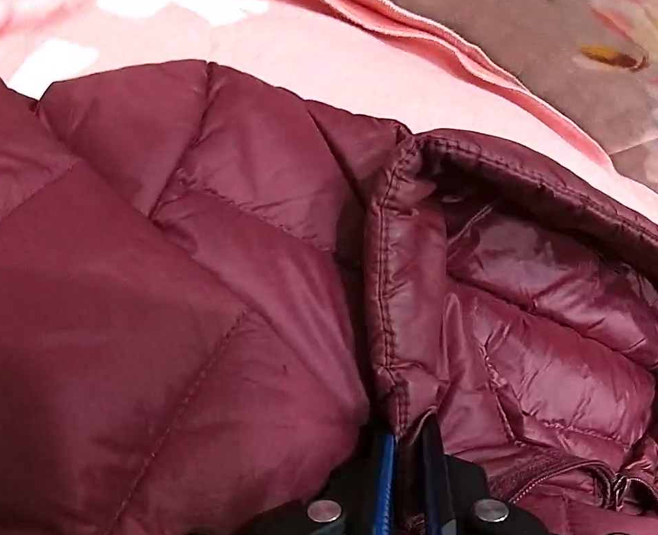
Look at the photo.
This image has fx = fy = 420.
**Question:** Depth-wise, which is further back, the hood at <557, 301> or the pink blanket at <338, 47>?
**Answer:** The pink blanket.

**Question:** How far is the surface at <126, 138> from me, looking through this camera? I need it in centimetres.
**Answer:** Approx. 10.8 cm.

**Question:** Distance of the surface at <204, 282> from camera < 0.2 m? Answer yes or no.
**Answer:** Yes.

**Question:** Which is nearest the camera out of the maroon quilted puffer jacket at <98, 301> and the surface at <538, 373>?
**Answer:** The maroon quilted puffer jacket at <98, 301>.

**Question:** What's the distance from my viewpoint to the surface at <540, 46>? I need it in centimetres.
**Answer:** Approx. 26.0 cm.

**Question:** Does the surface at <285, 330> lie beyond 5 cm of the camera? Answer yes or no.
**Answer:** Yes.

